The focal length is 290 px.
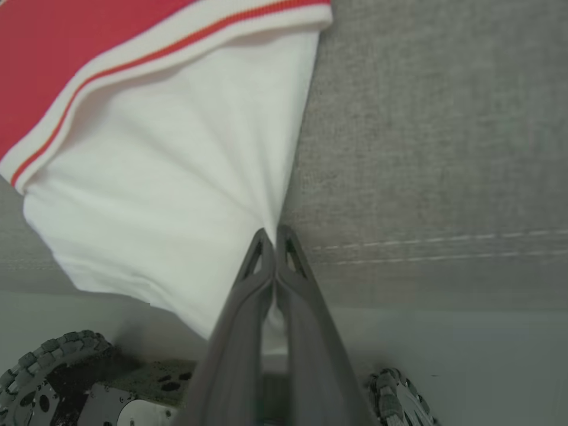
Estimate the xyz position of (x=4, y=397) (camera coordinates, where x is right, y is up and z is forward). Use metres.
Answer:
(-0.396, -0.264, 0.369)

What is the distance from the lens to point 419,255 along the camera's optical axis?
9.2cm

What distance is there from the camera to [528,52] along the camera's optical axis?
72 mm

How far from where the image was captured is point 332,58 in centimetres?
8.6

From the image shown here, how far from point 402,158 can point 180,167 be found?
0.07 meters

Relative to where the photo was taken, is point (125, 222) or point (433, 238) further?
point (125, 222)

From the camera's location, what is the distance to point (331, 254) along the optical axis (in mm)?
101

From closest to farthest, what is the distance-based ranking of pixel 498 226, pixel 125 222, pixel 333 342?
pixel 333 342 → pixel 498 226 → pixel 125 222

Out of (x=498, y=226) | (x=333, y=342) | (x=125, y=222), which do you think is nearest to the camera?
(x=333, y=342)

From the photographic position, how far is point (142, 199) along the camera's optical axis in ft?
0.36

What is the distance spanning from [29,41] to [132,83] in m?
0.07

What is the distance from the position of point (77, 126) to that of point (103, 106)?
16mm

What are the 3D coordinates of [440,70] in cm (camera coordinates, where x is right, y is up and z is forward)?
(4.1, 3.7, 7.8)

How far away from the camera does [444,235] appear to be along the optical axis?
3.43 inches

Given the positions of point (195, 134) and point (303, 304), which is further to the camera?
point (195, 134)

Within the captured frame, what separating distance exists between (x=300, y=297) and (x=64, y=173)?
11.3 centimetres

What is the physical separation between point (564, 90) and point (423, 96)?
31mm

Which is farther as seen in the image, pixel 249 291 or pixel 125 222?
pixel 125 222

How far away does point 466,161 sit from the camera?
0.08 metres

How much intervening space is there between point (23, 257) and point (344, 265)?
18.4cm

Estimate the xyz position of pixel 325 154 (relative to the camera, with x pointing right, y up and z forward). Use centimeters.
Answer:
(1.3, 1.8, 9.1)

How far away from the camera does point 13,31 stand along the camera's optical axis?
11.8 cm

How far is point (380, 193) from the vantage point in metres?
0.09
